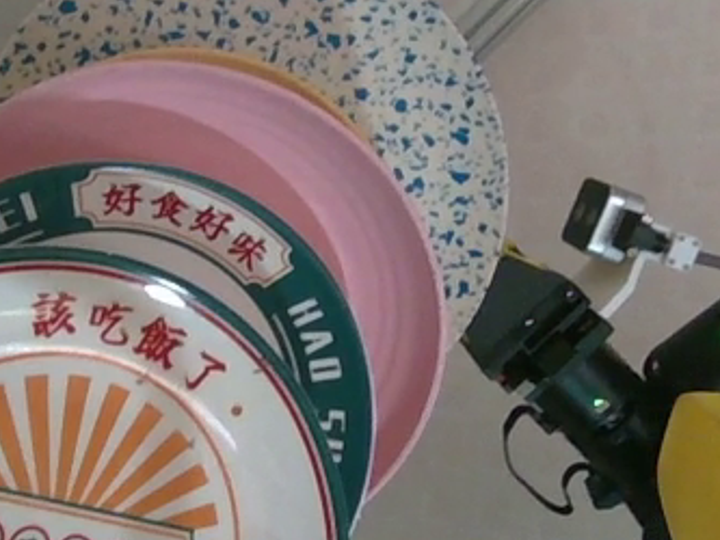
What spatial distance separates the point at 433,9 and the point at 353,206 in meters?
0.127

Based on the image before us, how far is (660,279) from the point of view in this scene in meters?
0.749

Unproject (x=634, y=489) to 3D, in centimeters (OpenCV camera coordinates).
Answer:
(14.8, 11.7, 48.3)

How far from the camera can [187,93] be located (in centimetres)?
28.2

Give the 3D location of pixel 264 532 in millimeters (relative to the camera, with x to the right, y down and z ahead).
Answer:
(-29, 79, 267)

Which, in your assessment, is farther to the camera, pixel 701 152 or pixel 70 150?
pixel 701 152

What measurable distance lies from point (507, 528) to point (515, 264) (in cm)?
39.7

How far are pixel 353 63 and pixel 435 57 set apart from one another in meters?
0.039

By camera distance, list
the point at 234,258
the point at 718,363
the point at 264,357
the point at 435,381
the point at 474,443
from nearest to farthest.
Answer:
the point at 264,357 → the point at 234,258 → the point at 435,381 → the point at 718,363 → the point at 474,443

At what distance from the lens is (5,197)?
10.20 inches

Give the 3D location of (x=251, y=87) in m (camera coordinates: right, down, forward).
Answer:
(-0.035, -0.059, 0.270)

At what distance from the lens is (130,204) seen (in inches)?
10.89

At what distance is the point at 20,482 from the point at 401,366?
5.74 inches

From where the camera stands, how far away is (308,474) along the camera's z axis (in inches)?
10.73

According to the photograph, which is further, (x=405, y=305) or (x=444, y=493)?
(x=444, y=493)

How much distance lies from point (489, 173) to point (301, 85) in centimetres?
10.7

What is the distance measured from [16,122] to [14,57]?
11.4 centimetres

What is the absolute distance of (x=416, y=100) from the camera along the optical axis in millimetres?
398

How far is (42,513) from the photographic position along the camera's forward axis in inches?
9.29

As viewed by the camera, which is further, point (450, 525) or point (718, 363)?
point (450, 525)

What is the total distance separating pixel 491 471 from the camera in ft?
2.583

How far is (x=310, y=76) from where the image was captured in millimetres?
390

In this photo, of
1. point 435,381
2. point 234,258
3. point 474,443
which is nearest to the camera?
point 234,258
